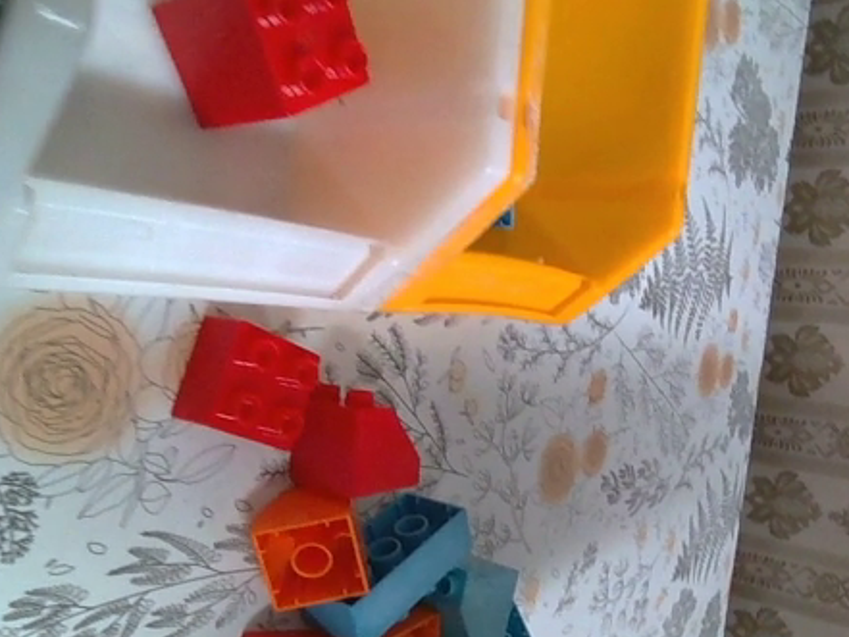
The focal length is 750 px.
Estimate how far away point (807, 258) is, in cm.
69.5
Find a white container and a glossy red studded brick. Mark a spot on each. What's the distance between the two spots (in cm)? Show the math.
White container: at (293, 201), depth ≈ 23.1 cm
Glossy red studded brick: at (262, 47), depth ≈ 17.8 cm
Difference in the image plane ≈ 2.2 cm
Depth difference = 23.1 - 17.8 = 5.3 cm
Distance = √(difference in the image plane² + depth difference²) = √(2.2² + 5.3²) = 5.7 cm
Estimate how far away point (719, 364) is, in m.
0.58
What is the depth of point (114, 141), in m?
0.19
